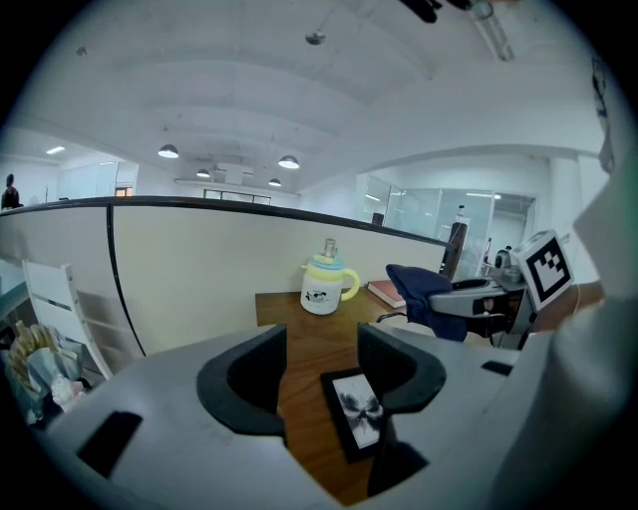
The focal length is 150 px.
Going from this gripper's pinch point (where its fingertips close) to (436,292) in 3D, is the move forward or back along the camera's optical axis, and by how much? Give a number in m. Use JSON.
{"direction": "forward", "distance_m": 0.061}

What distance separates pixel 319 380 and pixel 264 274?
0.341 meters

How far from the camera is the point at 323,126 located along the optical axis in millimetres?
3118

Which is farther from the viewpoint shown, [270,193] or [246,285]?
[270,193]

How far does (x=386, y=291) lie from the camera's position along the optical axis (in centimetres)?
57.5

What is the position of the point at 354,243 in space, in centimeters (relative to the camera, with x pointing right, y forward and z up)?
(12.8, 58.3, 3.7)

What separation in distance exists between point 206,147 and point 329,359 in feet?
20.259

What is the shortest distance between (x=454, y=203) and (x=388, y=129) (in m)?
2.296

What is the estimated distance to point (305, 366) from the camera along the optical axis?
248mm

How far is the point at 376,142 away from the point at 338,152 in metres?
1.352

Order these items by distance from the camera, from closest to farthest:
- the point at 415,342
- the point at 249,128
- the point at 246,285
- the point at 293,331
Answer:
the point at 415,342, the point at 293,331, the point at 246,285, the point at 249,128

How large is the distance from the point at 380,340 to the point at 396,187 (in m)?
4.973

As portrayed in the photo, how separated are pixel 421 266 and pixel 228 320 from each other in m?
1.062

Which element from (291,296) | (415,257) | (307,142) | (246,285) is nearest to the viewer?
(246,285)

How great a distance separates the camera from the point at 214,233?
37.0cm

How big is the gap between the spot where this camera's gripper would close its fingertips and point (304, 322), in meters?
0.305

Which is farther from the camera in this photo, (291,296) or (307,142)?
(307,142)

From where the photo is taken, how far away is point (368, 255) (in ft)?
2.071

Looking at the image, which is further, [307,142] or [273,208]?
[307,142]

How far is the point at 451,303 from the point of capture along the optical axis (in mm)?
147

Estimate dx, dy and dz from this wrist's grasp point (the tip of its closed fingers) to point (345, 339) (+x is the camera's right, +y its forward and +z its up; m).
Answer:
(0.050, 0.228, -0.161)

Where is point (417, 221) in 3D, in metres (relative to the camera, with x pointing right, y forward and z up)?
(2.596, 3.650, 0.854)

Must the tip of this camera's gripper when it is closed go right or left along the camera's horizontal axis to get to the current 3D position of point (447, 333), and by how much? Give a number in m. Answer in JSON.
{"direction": "right", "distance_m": 0.155}

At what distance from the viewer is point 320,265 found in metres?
0.393

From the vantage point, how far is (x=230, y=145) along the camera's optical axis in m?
3.705

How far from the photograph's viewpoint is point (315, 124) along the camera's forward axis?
3.058 meters

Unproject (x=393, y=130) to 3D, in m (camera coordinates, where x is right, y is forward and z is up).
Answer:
(1.206, 1.980, 2.070)
